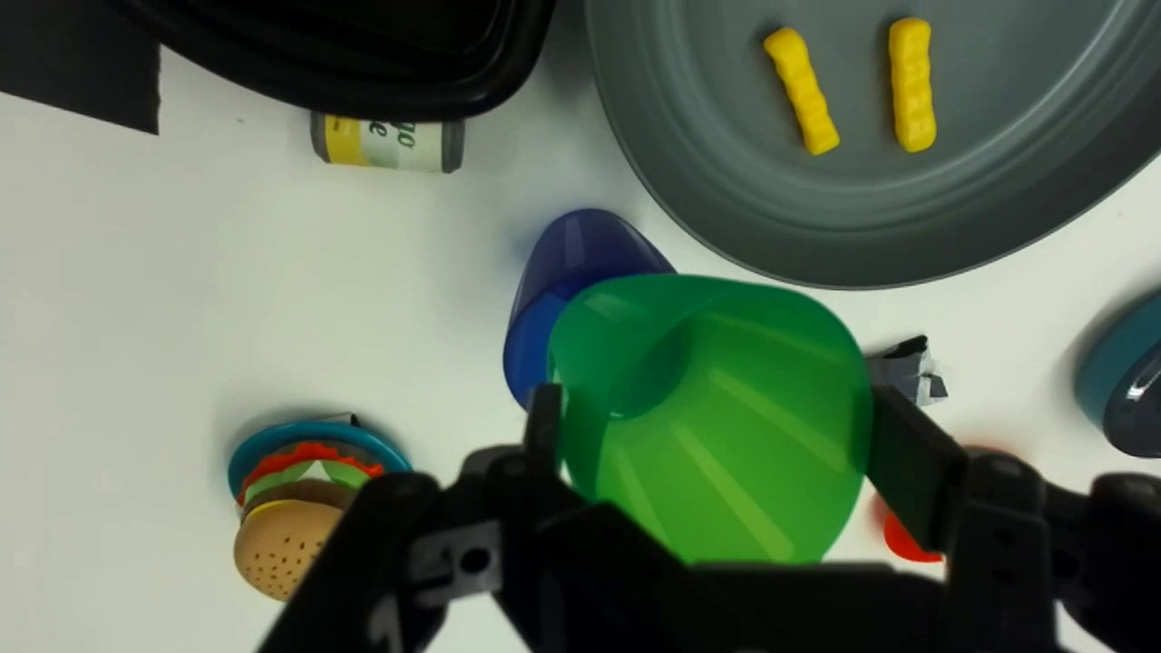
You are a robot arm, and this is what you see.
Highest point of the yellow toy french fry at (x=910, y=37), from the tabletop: 0.018 metres.
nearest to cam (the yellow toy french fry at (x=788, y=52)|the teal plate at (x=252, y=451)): The yellow toy french fry.
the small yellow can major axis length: 0.055 metres.
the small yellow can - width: 0.017 metres.
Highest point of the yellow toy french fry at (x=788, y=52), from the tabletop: 0.017 metres.
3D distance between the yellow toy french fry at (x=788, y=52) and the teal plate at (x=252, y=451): 0.318 metres.
